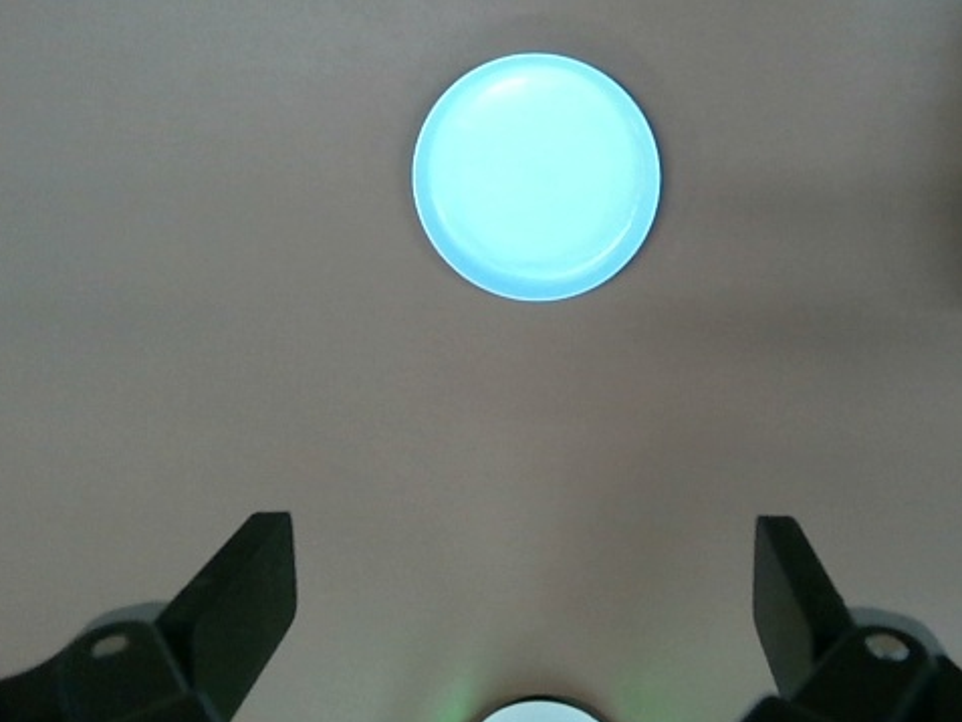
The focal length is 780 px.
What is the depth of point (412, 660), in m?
0.70
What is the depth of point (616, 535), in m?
0.67
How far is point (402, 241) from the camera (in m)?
0.62
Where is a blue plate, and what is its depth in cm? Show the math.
Position in the image: (537, 178)
Edge pixels: (412, 177), (660, 177)
Span in the image = 660 - 412 = 248 px
Physical span: about 18.7 cm
Distance = focal length * physical span / span in the image = 780 * 18.7 / 248 = 58.8 cm
